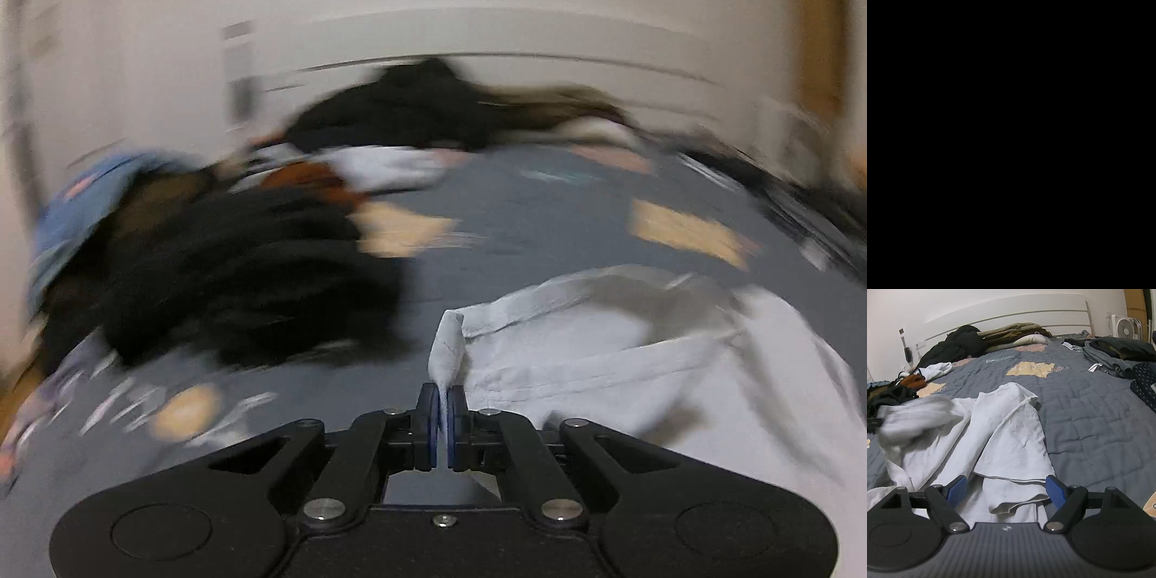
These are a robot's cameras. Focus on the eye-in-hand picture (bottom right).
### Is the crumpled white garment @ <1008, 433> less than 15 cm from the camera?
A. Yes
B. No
B. No

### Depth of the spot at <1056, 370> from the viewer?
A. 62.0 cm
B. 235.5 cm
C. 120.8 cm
A. 62.0 cm

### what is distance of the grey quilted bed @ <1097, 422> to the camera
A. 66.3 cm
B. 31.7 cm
B. 31.7 cm

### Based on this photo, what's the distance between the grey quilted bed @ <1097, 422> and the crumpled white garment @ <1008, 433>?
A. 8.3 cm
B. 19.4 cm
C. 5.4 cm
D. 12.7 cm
B. 19.4 cm

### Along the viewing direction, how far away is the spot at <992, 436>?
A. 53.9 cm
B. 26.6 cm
B. 26.6 cm

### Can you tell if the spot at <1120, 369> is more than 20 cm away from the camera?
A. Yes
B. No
A. Yes

